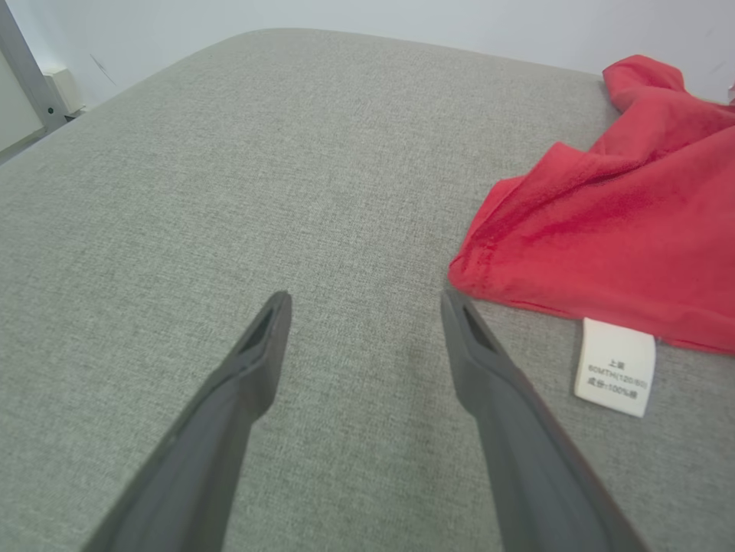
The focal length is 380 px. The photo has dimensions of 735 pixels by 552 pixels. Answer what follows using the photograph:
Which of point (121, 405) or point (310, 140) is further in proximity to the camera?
point (310, 140)

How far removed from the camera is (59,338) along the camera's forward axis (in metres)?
0.149

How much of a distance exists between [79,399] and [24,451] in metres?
0.025

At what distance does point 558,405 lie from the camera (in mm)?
136

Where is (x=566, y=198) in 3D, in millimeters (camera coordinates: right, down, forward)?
(90, -35, 169)

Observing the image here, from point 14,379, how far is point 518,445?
186 millimetres

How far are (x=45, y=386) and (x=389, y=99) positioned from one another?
259 mm

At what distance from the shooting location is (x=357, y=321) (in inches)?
6.07

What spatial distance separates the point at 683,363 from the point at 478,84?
0.803ft

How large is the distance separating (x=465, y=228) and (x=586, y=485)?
0.142 meters

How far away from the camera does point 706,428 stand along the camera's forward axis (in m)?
0.132

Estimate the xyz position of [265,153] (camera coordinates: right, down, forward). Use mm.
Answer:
(-60, -72, 220)

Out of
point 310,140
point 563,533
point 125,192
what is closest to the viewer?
point 563,533

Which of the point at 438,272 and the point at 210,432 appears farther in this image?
the point at 438,272

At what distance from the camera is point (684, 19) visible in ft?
1.532

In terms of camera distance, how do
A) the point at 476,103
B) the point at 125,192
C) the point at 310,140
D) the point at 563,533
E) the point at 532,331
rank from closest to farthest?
the point at 563,533 → the point at 532,331 → the point at 125,192 → the point at 310,140 → the point at 476,103

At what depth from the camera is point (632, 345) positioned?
0.481 feet

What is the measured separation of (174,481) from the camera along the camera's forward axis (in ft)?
0.189

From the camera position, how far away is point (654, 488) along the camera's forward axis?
0.122m

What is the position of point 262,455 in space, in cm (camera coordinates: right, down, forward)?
(-3.7, 6.3, 12.6)

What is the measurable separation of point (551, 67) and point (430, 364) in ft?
1.127

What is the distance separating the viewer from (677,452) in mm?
128

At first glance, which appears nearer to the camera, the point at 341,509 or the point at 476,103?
the point at 341,509
